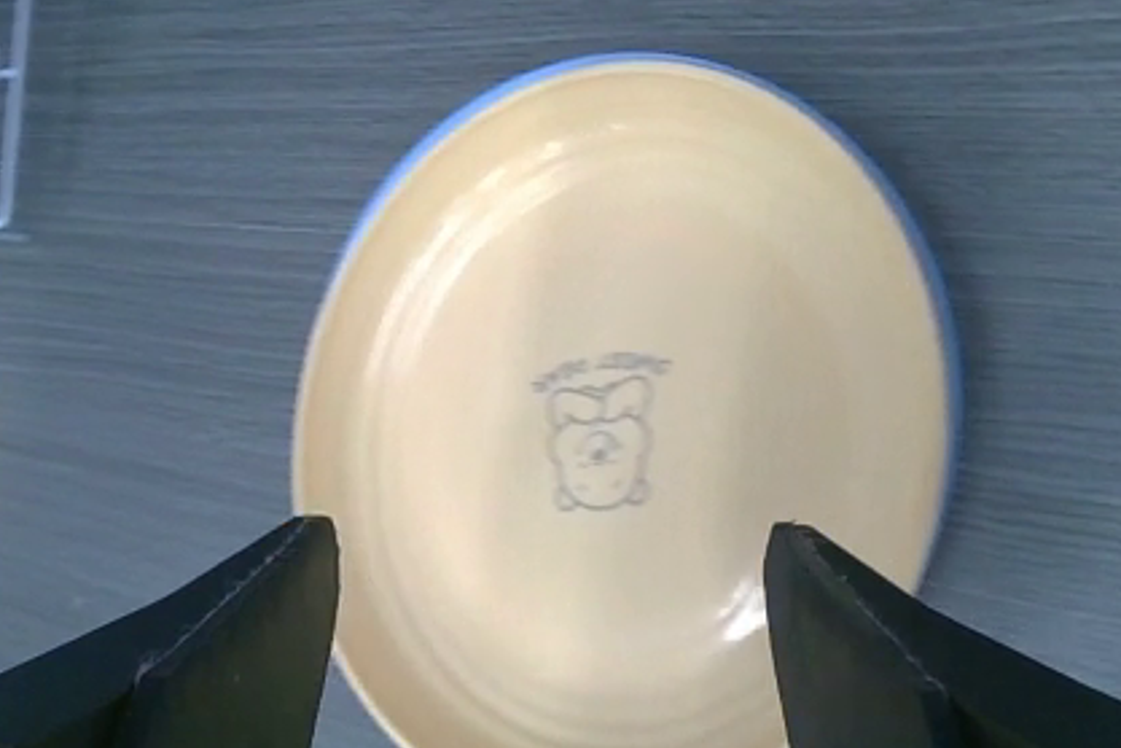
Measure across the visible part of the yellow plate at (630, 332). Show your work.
Real size ~ 19.8 cm
Edge pixels: (390, 735), (837, 132)
Size in the image = sqrt((837 - 390)**2 + (735 - 132)**2) = 751 px
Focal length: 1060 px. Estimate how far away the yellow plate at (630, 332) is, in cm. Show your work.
Depth = focal length * real size / size in the image = 1060 * 19.8 / 751 = 27.9 cm
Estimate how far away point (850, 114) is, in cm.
29.2
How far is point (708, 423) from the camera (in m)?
0.283
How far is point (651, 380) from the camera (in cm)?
29.2
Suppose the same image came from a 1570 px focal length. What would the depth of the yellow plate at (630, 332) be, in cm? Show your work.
Depth = focal length * real size / size in the image = 1570 * 19.8 / 751 = 41.4 cm
